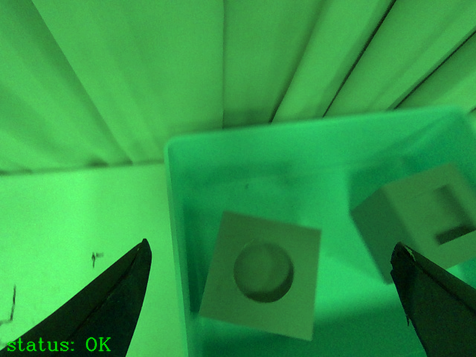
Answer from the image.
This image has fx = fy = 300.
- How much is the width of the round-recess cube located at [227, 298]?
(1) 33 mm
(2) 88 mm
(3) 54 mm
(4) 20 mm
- (2) 88 mm
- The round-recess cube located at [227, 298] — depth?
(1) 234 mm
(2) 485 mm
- (1) 234 mm
